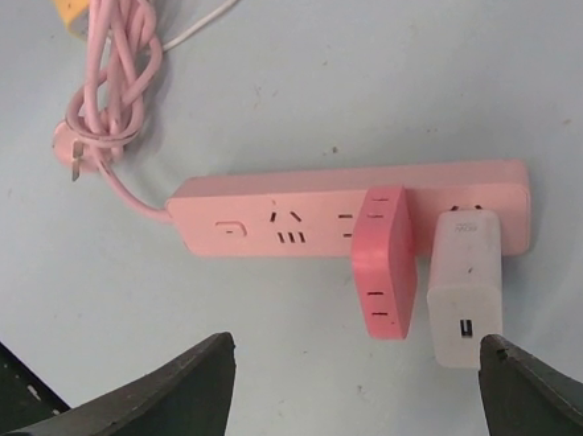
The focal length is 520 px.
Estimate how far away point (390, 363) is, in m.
0.298
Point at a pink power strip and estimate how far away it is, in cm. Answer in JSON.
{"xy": [296, 214], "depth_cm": 28.4}
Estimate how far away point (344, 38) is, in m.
0.324
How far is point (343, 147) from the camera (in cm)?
31.8
